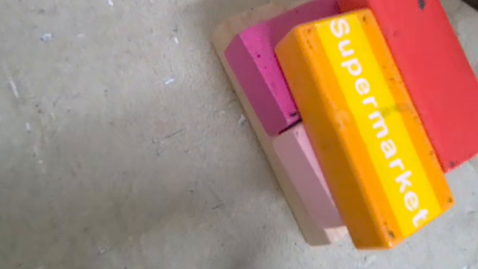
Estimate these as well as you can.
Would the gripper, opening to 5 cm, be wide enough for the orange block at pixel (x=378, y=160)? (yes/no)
yes

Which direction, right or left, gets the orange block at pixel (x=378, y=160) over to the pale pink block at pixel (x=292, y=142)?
left

